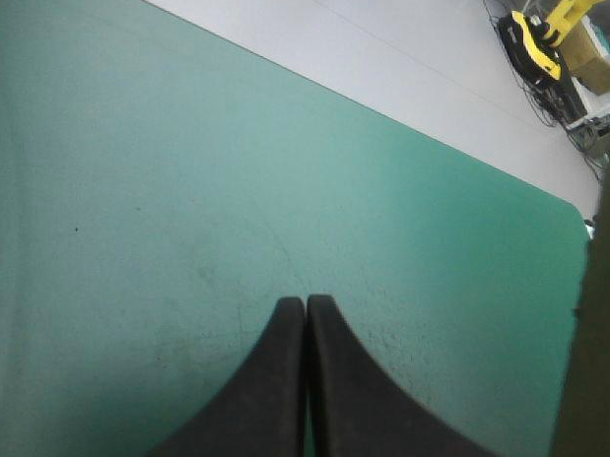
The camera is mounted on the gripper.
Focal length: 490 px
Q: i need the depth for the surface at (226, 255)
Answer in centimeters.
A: About 40.0 cm.
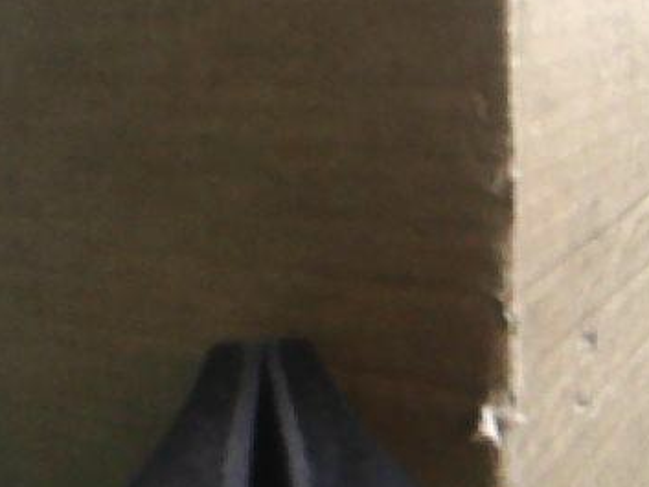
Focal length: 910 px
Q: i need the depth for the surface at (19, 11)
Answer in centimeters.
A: About 13.3 cm.
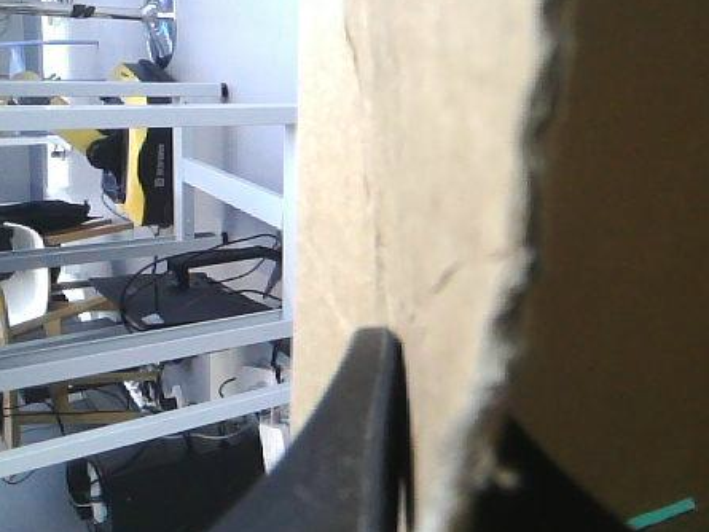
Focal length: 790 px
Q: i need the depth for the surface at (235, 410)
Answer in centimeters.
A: About 147.1 cm.
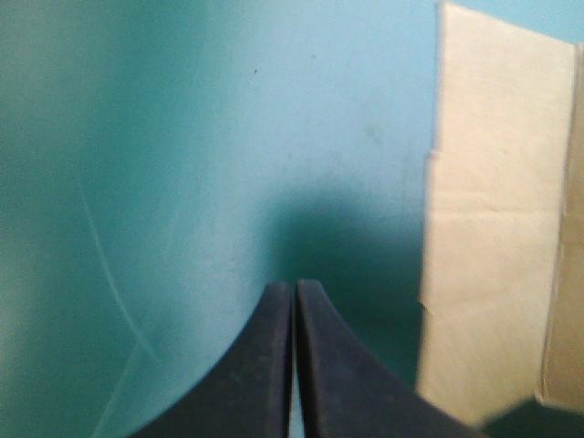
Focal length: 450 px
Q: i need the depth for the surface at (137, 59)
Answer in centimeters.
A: About 30.5 cm.
